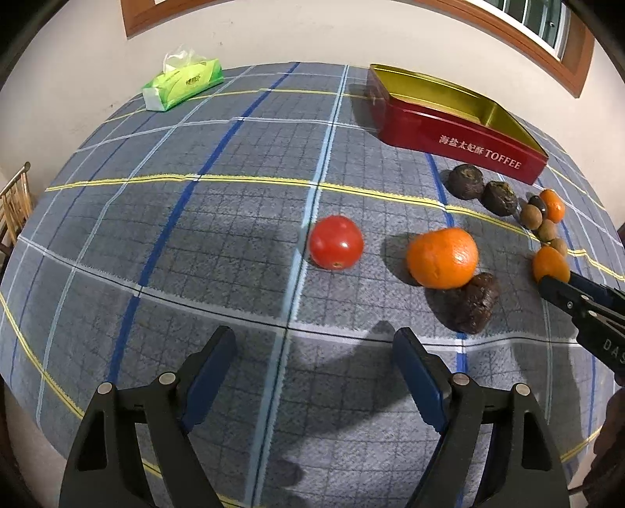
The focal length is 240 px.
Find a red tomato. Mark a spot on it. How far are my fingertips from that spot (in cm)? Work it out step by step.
Where the fingertips would meet: at (313, 326), depth ≈ 13.1 cm
Red tomato: at (335, 244), depth ≈ 12.1 cm
Ahead = object depth - fingertip depth = 12.1 - 13.1 = -1.0 cm
Right of the fingertips ≈ 1.1 cm
Down from the fingertips ≈ -4.5 cm
Total distance = √(ahead² + right² + down²) = √((-1.0)² + 1.1² + (-4.5)²) = 4.7 cm
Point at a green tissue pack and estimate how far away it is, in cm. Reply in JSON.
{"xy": [168, 94], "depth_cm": 26.1}
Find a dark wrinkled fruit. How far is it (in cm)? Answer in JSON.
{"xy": [465, 182], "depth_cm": 16.6}
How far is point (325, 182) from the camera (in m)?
0.179
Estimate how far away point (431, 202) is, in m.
0.171
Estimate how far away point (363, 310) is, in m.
0.129
